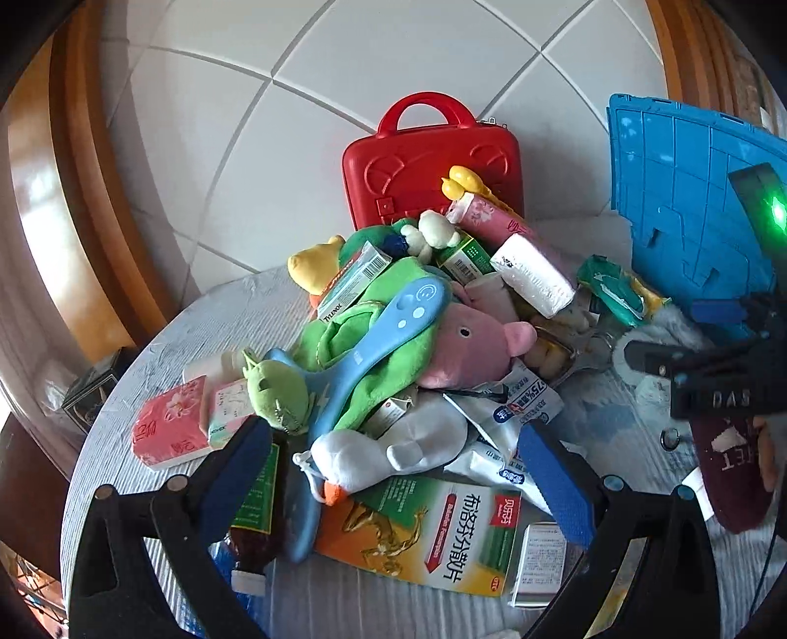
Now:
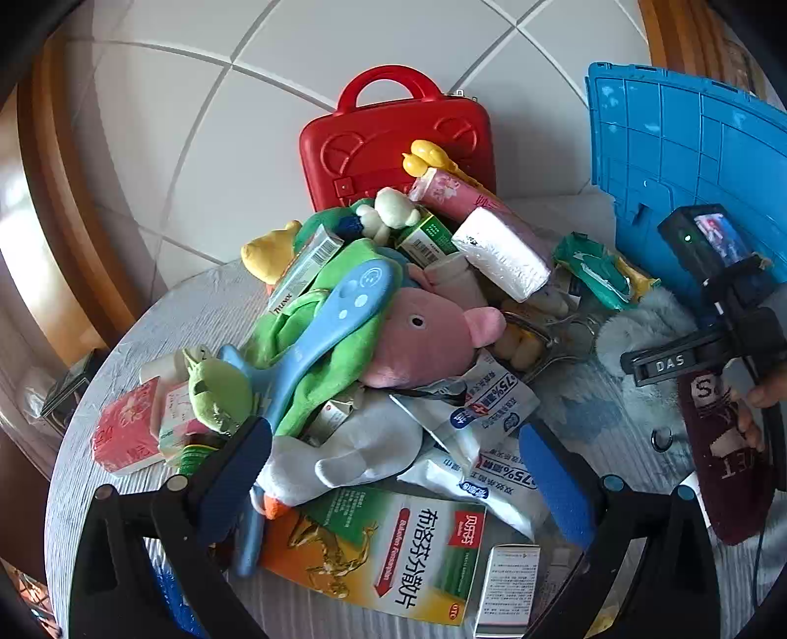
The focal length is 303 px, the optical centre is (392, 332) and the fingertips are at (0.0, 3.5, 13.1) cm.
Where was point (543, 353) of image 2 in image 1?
[567, 363]
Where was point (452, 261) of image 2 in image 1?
[489, 280]
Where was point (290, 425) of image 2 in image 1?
[352, 420]
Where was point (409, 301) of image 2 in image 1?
[458, 314]
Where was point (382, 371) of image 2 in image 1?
[436, 374]
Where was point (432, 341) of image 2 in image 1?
[477, 349]
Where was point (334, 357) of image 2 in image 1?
[393, 361]
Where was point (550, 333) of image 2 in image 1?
[573, 346]
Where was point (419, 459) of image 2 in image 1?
[464, 450]
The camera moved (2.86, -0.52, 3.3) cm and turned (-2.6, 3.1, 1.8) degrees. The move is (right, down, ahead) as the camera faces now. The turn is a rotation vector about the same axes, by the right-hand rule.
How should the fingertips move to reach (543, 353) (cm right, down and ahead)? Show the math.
Match in image 1: (567, 363)
Lens distortion: too large to triangulate
Depth ≈ 25.3 cm
Right of the camera ≈ 13.8 cm
Down from the camera ≈ 1.9 cm
From the fingertips = (right, down, depth) - fingertips = (13.8, 1.9, 25.3) - (0.0, 3.5, 13.1) = (13.8, -1.6, 12.2) cm
Between the fingers? no
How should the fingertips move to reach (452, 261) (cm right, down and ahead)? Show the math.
Match in image 1: (489, 280)
Lens distortion: too large to triangulate
Depth ≈ 26.5 cm
Right of the camera ≈ 5.4 cm
Down from the camera ≈ -6.5 cm
From the fingertips = (right, down, depth) - fingertips = (5.4, -6.5, 26.5) - (0.0, 3.5, 13.1) = (5.4, -10.0, 13.4) cm
Between the fingers? no
